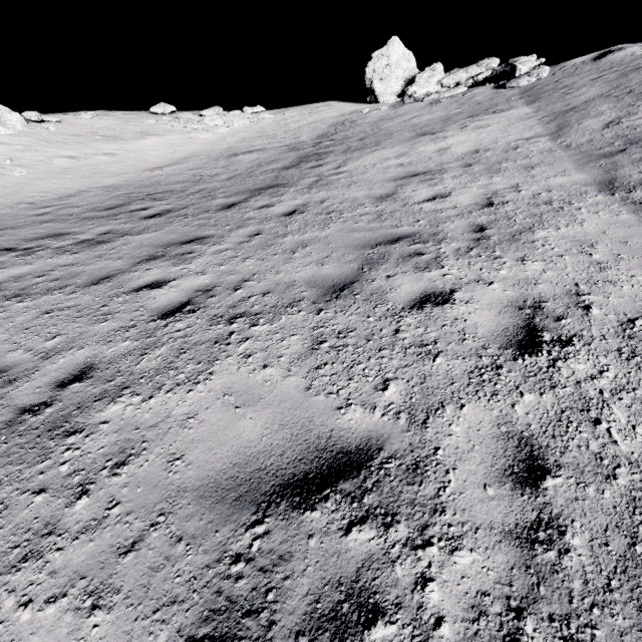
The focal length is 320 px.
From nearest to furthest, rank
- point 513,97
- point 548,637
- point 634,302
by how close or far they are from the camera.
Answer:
point 548,637 → point 634,302 → point 513,97

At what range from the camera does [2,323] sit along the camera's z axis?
14.7 ft

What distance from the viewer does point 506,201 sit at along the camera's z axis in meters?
6.12

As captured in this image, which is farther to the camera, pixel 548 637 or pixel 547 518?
pixel 547 518

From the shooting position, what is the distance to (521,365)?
9.09ft

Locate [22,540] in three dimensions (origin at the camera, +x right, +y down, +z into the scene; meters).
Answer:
(-1.90, 1.39, 2.04)

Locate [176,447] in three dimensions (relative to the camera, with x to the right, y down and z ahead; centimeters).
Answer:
(-113, 99, 250)

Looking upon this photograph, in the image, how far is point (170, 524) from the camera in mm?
2035

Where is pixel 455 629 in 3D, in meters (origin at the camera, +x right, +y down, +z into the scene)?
(0.63, 1.45, 1.51)

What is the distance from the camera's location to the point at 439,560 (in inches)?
68.5

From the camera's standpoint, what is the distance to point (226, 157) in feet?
48.5

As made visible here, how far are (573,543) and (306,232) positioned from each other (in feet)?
18.4

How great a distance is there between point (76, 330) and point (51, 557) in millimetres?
2955

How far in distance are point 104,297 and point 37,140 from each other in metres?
18.0

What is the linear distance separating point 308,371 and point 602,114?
11820 mm

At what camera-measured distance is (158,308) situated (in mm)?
4379

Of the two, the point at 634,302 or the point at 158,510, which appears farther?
the point at 634,302

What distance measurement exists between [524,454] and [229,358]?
2.61 m

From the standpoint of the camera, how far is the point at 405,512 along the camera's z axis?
195 cm

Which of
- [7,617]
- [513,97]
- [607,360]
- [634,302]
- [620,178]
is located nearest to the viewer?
[7,617]

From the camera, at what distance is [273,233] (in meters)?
6.45

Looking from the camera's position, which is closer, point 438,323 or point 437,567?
point 437,567

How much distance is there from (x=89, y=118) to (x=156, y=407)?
25305mm
